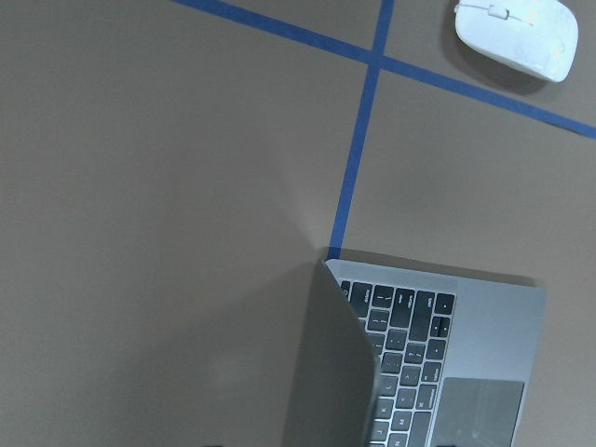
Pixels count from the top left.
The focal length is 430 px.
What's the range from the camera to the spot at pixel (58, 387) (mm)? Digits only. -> 282
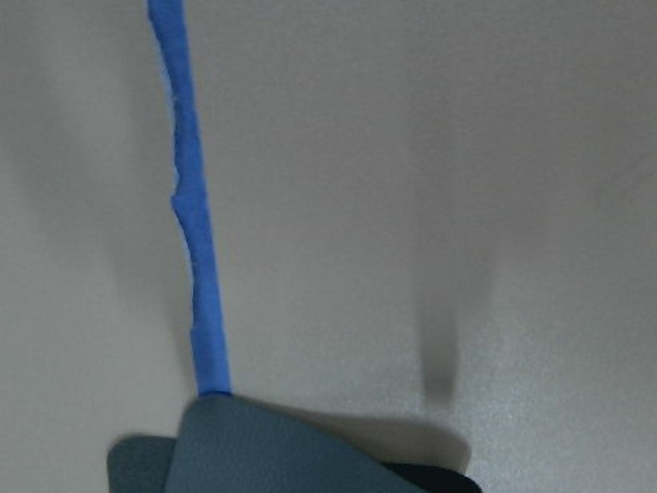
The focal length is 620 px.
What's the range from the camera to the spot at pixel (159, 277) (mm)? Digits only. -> 171
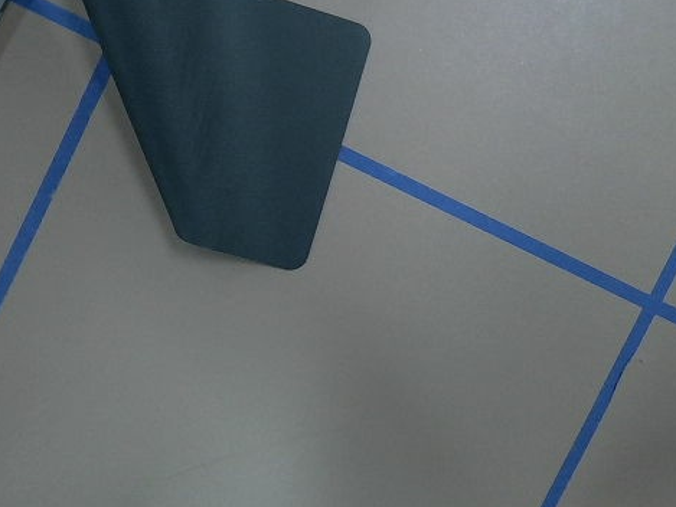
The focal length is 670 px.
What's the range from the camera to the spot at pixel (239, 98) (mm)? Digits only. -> 413
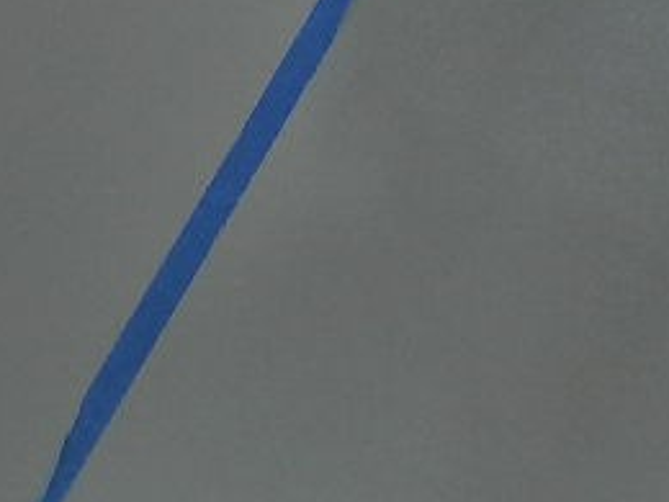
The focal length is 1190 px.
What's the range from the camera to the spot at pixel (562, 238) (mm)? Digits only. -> 329
